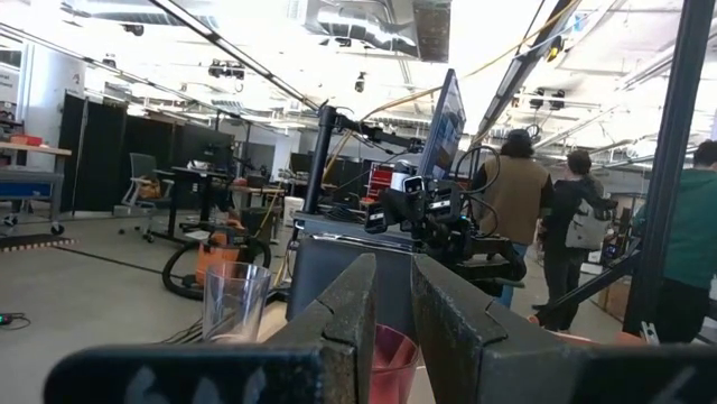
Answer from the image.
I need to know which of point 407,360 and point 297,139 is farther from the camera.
Point 297,139
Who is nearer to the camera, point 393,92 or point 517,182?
Point 517,182
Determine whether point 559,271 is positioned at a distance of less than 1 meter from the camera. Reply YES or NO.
NO
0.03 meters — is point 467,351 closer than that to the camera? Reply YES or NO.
NO
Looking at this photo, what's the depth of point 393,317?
About 0.61 meters
